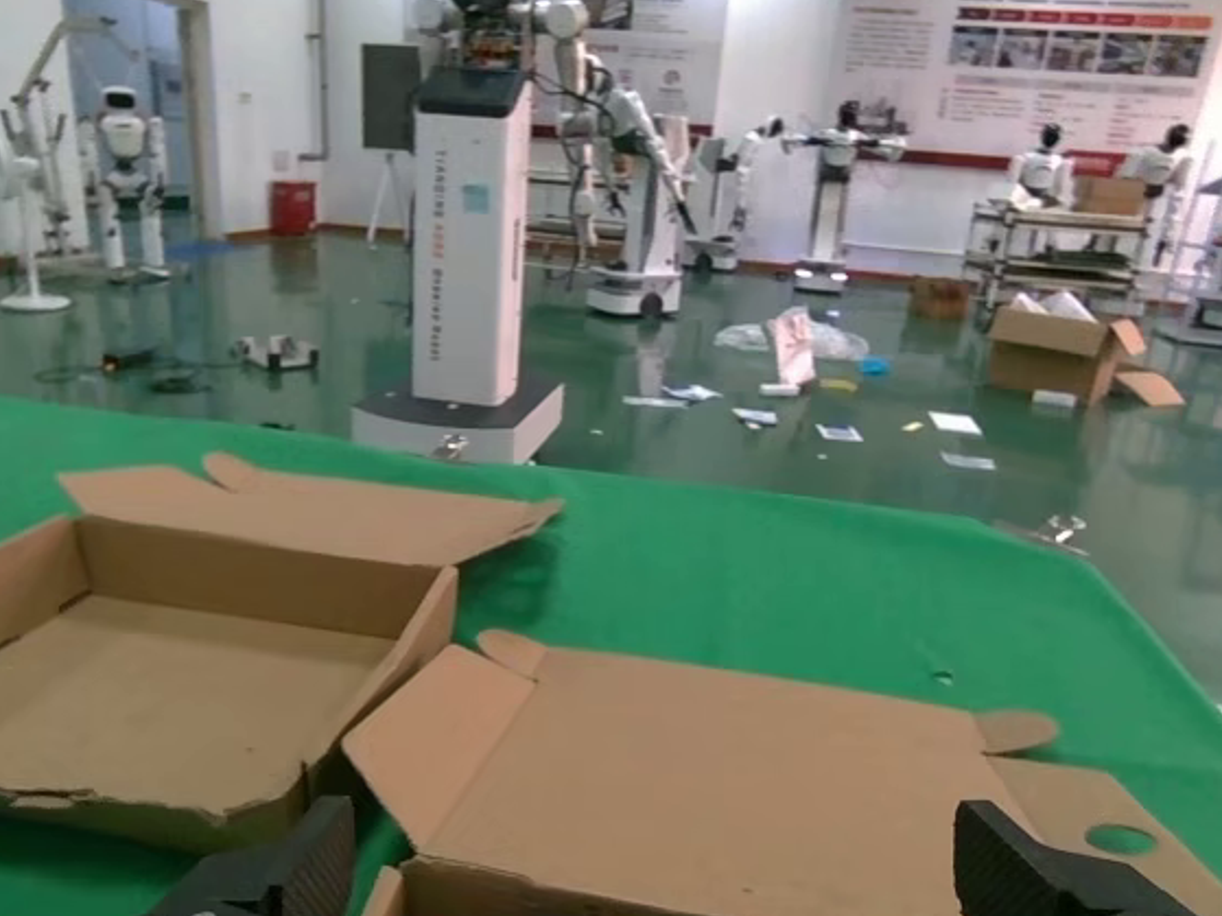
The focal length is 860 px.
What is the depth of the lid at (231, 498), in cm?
57.3
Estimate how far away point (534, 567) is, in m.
0.612
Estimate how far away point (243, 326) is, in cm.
475.0
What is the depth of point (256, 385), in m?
3.747
